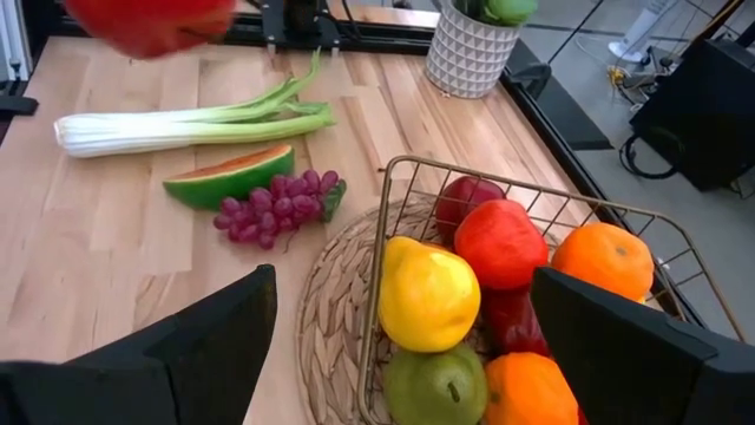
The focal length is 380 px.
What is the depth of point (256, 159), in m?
0.422
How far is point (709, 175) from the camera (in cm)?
202.8
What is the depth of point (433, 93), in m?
0.649
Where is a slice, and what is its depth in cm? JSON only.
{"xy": [201, 187], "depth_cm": 39.2}
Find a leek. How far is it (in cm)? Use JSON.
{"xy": [92, 135], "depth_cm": 39.9}
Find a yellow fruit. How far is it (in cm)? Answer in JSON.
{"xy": [428, 306], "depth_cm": 25.1}
